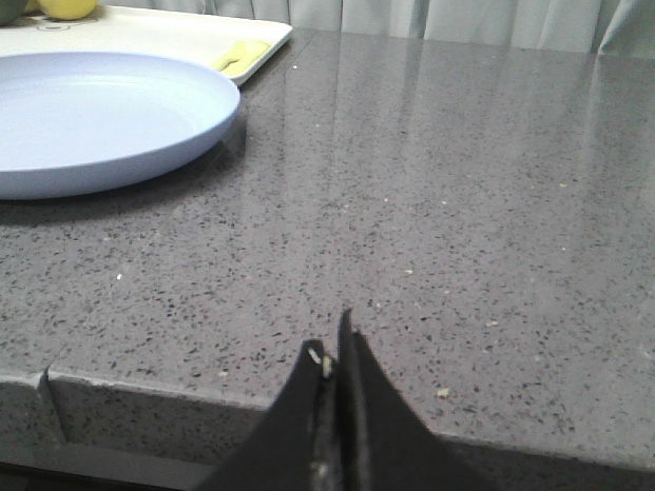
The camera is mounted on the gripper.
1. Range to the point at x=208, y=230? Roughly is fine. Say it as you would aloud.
Twenty-seven centimetres
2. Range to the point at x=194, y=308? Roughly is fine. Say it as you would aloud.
Twenty-two centimetres
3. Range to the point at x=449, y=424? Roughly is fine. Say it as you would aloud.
Eighteen centimetres
